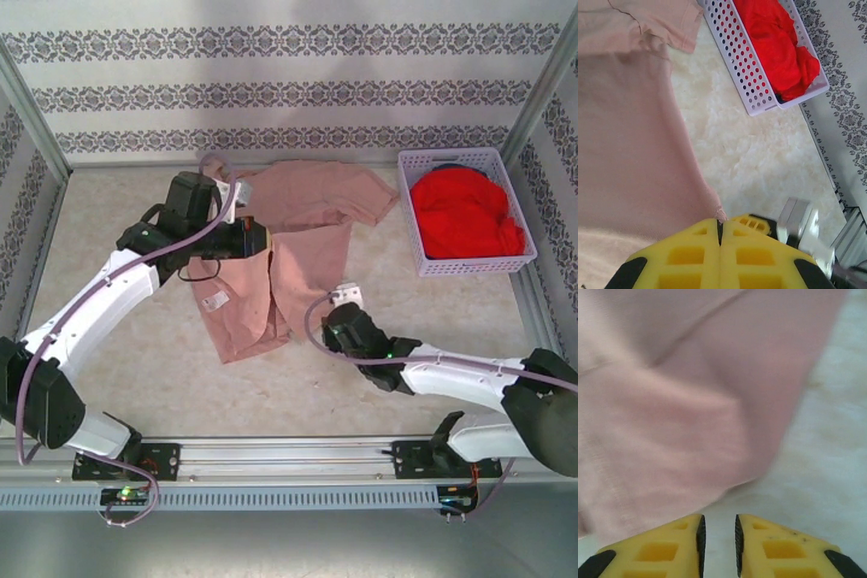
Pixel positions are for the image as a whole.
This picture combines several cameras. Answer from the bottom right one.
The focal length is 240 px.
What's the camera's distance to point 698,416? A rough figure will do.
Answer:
Looks like 19 cm.
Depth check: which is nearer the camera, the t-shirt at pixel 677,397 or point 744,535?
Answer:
point 744,535
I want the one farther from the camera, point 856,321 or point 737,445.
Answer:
Point 856,321 is more distant.
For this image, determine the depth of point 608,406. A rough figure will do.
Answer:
Depth: 20 cm.
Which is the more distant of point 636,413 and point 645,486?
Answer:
Point 636,413 is further.
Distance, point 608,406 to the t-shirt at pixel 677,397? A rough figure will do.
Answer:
It comes to 6 cm.
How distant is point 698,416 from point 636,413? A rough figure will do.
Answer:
Straight line: 5 cm.
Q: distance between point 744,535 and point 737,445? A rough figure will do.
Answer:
Somewhere around 11 cm.
